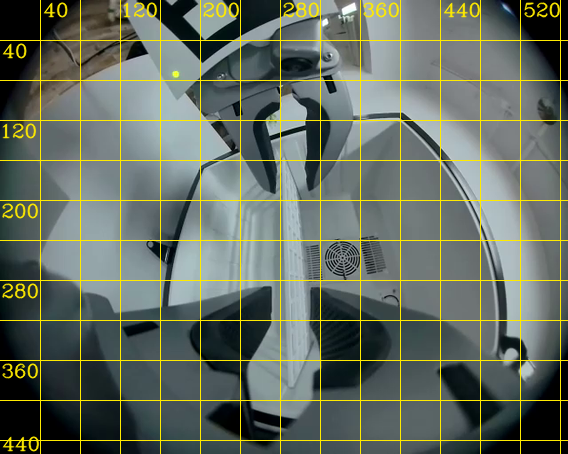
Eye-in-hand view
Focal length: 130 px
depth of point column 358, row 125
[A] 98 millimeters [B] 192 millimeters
[B]
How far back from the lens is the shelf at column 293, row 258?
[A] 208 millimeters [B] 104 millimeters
[A]
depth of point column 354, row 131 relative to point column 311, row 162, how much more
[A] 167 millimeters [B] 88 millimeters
[B]
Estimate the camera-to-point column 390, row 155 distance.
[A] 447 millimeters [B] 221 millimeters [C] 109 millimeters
[B]
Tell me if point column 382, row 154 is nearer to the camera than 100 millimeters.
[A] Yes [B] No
[B]
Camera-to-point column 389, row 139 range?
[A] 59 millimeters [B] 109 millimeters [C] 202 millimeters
[C]
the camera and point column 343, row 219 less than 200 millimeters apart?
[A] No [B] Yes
[A]
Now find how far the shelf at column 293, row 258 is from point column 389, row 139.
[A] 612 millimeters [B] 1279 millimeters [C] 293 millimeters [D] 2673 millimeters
[C]
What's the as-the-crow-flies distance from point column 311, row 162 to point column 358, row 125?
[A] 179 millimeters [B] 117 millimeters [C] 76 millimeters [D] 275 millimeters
[A]
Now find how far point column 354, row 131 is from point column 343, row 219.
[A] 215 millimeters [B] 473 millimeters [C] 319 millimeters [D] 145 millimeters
[A]
